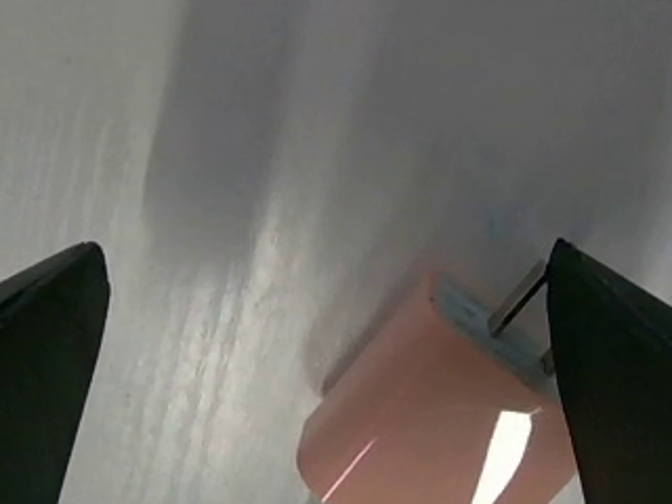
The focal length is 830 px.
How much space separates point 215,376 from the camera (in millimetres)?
182

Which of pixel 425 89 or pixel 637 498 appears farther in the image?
pixel 425 89

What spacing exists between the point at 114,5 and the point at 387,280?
7.6 centimetres

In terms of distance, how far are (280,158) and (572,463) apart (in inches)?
3.04

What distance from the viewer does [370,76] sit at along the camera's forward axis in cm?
15.3

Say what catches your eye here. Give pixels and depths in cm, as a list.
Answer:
- pink plug [439, 454]: 14.9 cm

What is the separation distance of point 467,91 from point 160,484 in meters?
0.113

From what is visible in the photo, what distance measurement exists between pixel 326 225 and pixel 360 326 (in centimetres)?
2.3

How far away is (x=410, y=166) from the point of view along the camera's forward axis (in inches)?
6.25

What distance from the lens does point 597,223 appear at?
15.8cm

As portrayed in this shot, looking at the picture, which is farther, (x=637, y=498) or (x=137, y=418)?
(x=137, y=418)

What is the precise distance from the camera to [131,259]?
17.4 cm

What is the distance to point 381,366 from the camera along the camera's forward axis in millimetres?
153

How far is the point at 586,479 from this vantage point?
12.7 centimetres

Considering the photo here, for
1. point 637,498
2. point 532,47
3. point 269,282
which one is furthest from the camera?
point 269,282

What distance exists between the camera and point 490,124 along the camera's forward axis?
0.504 ft

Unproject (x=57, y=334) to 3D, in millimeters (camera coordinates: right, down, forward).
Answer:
(-43, 13, 129)

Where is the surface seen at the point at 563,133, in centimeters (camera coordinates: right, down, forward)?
(4.3, -2.2, 15.3)
